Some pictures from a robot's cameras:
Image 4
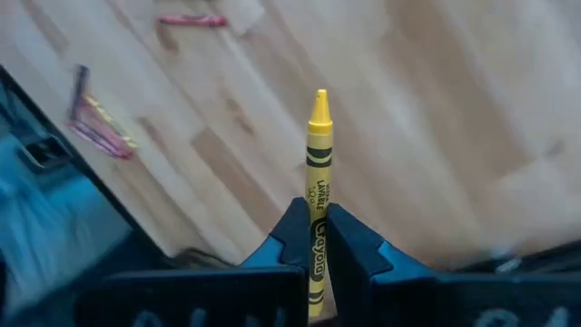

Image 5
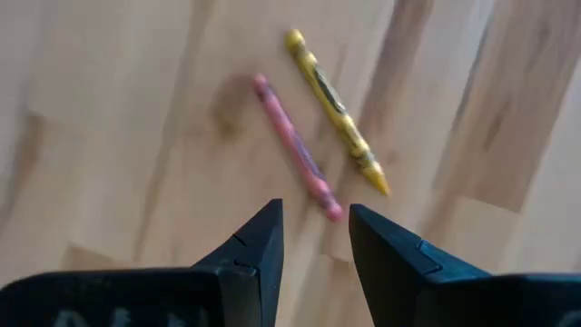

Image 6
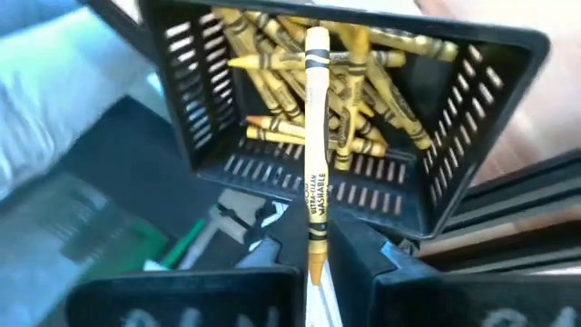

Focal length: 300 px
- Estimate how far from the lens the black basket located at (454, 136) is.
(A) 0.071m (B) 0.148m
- B
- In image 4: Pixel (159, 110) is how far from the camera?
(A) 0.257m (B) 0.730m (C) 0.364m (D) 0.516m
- C
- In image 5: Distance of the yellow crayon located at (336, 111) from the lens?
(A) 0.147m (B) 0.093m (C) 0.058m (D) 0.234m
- A
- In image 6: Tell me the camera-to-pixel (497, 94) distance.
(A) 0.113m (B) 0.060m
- A
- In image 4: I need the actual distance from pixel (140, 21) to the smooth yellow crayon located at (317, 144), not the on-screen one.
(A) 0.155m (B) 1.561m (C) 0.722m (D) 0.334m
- D
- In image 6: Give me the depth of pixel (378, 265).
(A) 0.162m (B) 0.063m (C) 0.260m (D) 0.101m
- B
